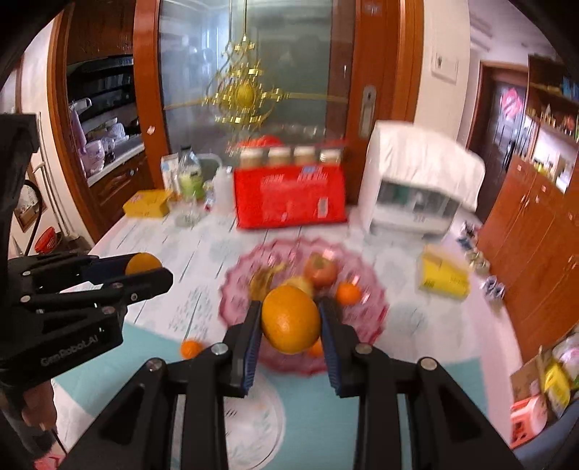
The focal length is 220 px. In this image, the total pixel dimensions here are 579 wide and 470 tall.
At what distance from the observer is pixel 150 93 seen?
494 mm

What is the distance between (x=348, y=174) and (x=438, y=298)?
42.9 cm

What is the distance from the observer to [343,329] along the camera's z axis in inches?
3.64

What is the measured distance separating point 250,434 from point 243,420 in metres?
0.025

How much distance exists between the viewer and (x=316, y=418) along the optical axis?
10.02 inches

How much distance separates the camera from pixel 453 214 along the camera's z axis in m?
0.448

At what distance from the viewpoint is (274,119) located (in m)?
0.571

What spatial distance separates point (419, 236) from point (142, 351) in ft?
2.274

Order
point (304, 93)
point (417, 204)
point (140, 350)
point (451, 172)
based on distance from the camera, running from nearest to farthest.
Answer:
point (140, 350) < point (451, 172) < point (417, 204) < point (304, 93)

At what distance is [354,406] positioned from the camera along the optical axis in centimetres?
26.5

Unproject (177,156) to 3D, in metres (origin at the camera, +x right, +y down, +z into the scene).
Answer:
(-0.395, -0.323, 0.654)

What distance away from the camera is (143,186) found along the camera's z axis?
1469 millimetres

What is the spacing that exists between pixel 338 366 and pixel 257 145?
530 mm

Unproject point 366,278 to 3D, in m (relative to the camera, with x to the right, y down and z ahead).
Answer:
(0.139, 0.055, 0.388)

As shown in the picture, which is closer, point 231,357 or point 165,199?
point 231,357

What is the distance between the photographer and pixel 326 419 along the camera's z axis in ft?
0.826

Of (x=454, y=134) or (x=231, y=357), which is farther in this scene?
(x=454, y=134)
